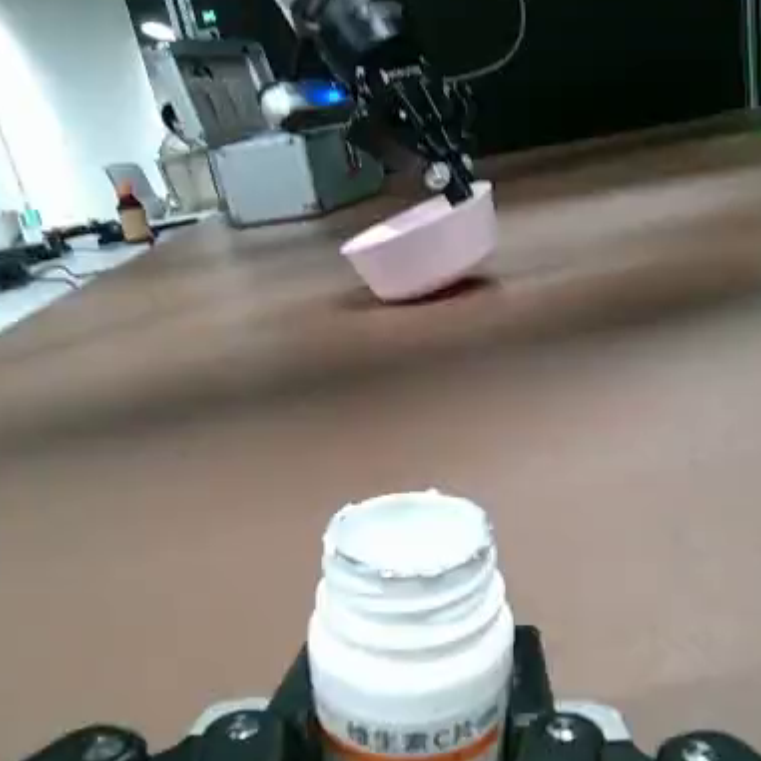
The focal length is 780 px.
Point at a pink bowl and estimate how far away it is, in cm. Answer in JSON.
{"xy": [428, 246], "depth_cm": 52.8}
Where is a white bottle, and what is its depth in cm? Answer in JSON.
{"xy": [410, 622], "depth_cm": 11.3}
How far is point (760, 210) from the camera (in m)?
0.64
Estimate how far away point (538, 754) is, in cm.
10.2
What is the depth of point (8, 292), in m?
1.01
